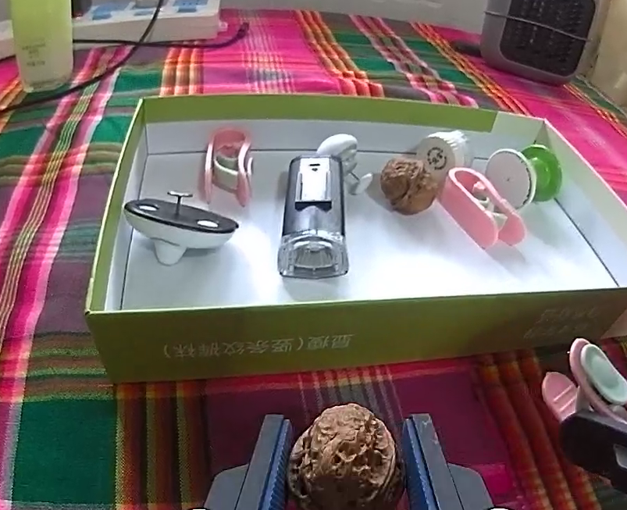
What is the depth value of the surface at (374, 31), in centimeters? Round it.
Approximately 49cm.
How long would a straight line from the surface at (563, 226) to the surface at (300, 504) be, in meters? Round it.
The distance is about 0.22m.
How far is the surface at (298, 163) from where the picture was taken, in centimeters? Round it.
22cm, roughly.
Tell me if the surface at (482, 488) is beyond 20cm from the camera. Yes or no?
No.
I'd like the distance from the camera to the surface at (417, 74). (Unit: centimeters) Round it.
Roughly 40cm from the viewpoint.
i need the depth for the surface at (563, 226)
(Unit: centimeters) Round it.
It's 25cm away.
